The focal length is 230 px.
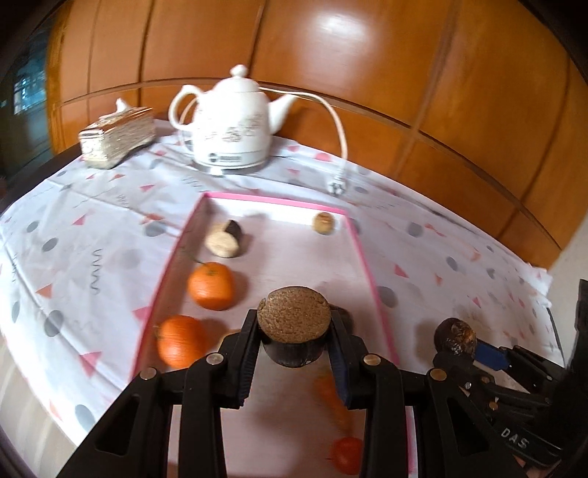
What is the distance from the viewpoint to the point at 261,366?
15.7cm

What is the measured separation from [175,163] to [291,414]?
428 millimetres

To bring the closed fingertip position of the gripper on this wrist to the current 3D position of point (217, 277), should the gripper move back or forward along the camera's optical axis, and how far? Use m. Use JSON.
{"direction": "forward", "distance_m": 0.037}

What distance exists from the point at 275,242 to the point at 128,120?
1.416 feet

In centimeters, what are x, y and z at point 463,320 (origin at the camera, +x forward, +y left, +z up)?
(24.7, -24.7, -9.2)

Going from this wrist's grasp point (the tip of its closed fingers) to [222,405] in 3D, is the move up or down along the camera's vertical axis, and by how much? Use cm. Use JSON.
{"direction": "down", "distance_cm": 1.8}

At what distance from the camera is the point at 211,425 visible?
47mm

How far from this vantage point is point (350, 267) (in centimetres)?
25.5

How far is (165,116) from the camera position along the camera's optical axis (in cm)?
48.3

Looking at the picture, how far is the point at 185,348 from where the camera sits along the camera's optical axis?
0.122 m

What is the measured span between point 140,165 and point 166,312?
35.2 centimetres

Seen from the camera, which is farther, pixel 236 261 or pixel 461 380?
pixel 236 261

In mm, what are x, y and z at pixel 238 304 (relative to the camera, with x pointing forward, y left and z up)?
(192, 47, -42)

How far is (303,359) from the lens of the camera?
10.3 centimetres

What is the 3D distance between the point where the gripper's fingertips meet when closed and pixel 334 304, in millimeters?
93

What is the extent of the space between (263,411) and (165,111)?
0.713 metres

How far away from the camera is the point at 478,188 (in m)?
0.398

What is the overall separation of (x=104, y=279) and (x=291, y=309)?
205 millimetres

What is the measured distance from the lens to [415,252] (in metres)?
0.321

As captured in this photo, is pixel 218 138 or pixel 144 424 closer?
pixel 144 424

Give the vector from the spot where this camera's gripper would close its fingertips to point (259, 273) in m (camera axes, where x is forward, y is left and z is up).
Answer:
(0.092, 0.032, 0.018)

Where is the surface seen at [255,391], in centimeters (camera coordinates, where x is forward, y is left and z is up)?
(14.2, 2.7, -9.8)

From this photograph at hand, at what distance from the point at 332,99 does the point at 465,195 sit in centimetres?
39.2

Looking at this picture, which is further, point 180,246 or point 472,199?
point 472,199

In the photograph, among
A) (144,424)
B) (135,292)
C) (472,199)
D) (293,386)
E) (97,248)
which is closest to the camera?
(144,424)

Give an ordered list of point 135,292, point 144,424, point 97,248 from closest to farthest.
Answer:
point 144,424 < point 135,292 < point 97,248

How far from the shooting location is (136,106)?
0.459 m
